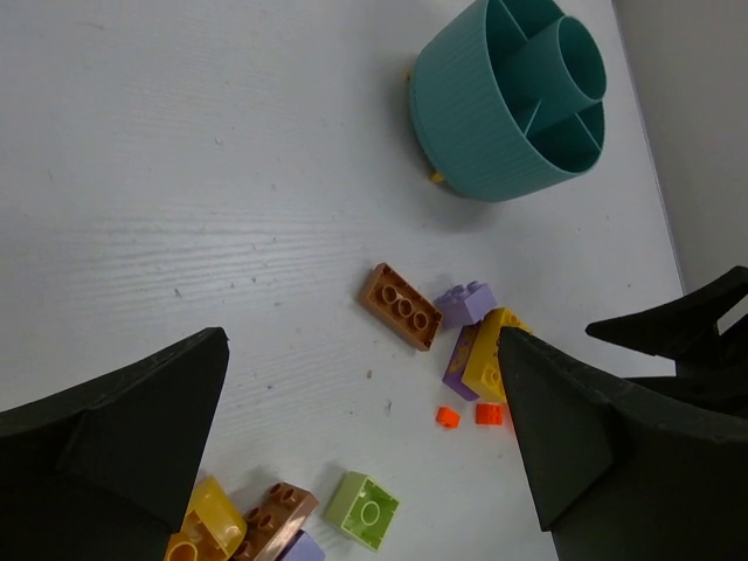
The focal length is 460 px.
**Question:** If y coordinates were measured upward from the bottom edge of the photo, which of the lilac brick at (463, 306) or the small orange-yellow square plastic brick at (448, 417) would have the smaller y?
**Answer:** the small orange-yellow square plastic brick

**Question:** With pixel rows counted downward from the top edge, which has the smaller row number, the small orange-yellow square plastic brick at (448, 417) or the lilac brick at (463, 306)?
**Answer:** the lilac brick

